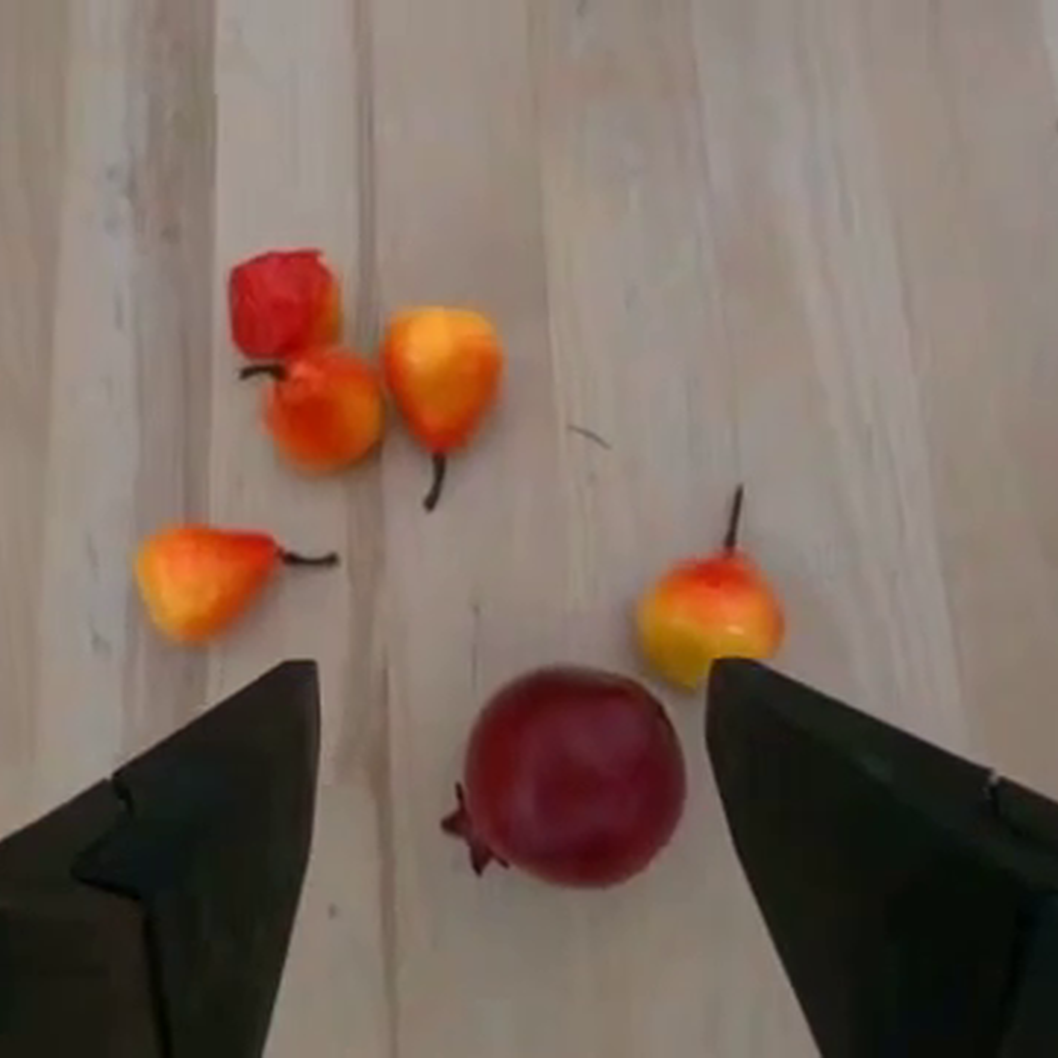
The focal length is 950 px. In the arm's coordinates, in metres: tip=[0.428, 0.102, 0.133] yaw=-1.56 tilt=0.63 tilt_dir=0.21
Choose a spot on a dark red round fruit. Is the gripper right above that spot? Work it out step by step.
Dark red round fruit: pixel (574, 789)
Spot straight below the gripper: (532, 736)
Gap right in the picture: about 0.008 m
Gap up in the picture: about -0.011 m
Picture right, in the arm's axes = (cos(yaw), sin(yaw)) = (cos(-1.56), sin(-1.56)) = (0.011, -1.000)
Picture up, in the arm's axes = (-sin(yaw), cos(yaw)) = (1.000, 0.011)
Move = gap right * picture right + gap up * picture up = 0.008 * (0.011, -1.000) + (-0.011) * (1.000, 0.011) = (-0.011, -0.008) m
Goal = tip + move = (0.428, 0.102) + (-0.011, -0.008) = (0.417, 0.094) m
Length of the move = sqrt((-0.011)^2 + (-0.008)^2) = 0.014 m
Lined up (within 0.02 m)? 0.014 < 0.02, so yes
